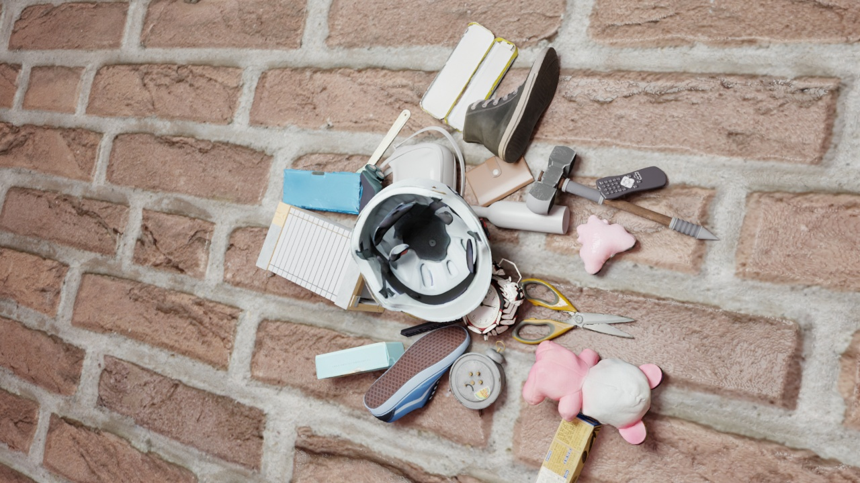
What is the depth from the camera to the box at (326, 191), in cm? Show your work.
Edges: (283, 189), (360, 193)
Physical size parallel to the image plane ~ 17.3 cm
Size in pixels = sqrt((360 - 283)**2 + (193 - 189)**2) = 77 px
Focal length ~ 620 px
Distance = focal length * physical size / size in pixels = 620 * 17.3 / 77 = 139.3 cm
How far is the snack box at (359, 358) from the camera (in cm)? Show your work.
Edges: (315, 365), (404, 351)
Physical size parallel to the image plane ~ 18.5 cm
Size in pixels = sqrt((404 - 315)**2 + (365 - 351)**2) = 90 px
Distance = focal length * physical size / size in pixels = 620 * 18.5 / 90 = 127.4 cm
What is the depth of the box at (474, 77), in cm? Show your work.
Edges: (492, 33), (437, 119)
Physical size parallel to the image plane ~ 21.2 cm
Size in pixels = sqrt((492 - 437)**2 + (119 - 33)**2) = 102 px
Distance = focal length * physical size / size in pixels = 620 * 21.2 / 102 = 128.9 cm
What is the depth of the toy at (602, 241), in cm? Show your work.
Edges: (586, 271), (634, 236)
Physical size parallel to the image plane ~ 10.6 cm
Size in pixels = sqrt((634 - 586)**2 + (271 - 236)**2) = 59 px
Distance = focal length * physical size / size in pixels = 620 * 10.6 / 59 = 111.4 cm
